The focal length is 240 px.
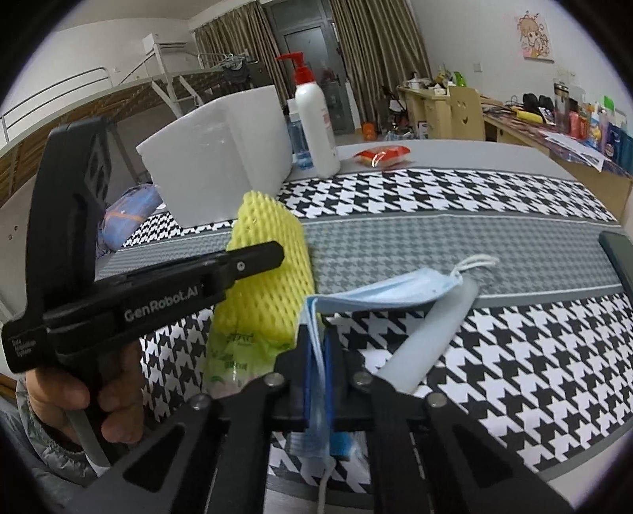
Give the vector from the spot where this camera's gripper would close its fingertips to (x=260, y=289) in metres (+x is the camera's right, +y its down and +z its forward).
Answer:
(-0.036, -0.024, 0.020)

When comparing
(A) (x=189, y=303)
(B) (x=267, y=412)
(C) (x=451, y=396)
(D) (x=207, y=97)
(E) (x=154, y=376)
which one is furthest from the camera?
(D) (x=207, y=97)

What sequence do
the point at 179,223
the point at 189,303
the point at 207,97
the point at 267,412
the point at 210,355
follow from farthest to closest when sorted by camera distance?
the point at 207,97
the point at 179,223
the point at 210,355
the point at 189,303
the point at 267,412

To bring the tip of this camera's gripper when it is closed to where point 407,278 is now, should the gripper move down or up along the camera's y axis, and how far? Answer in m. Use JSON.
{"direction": "up", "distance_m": 0.031}

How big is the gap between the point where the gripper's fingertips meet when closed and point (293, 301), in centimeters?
3.4

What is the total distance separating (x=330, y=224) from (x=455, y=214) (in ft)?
0.438

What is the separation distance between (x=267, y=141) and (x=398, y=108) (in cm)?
295.9

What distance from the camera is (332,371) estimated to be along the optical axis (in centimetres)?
8.5

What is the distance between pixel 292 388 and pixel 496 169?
1.302 ft

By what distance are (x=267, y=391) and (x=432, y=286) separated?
0.367 feet

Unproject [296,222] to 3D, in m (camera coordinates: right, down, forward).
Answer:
(-0.018, -0.040, 0.205)

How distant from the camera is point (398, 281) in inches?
5.80

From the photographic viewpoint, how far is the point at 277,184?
0.343 m

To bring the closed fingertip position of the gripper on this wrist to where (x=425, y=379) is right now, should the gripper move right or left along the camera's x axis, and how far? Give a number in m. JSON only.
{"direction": "right", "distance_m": 0.061}

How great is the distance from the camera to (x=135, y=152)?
193.0 centimetres

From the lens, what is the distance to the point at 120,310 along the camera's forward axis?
0.061 metres

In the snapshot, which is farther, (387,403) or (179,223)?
(179,223)

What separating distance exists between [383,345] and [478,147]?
441 millimetres

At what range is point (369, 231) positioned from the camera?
0.228m

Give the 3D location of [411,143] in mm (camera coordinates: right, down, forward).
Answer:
(185, -248, 405)

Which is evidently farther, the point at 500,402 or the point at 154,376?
the point at 154,376

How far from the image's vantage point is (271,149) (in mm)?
323

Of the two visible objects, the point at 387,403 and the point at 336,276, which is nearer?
the point at 387,403

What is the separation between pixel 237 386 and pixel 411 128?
2.685m

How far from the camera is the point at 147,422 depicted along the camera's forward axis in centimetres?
12.5

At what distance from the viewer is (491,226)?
0.627 feet

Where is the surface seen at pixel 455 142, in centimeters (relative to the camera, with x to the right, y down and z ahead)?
(28.1, -25.8, 38.3)
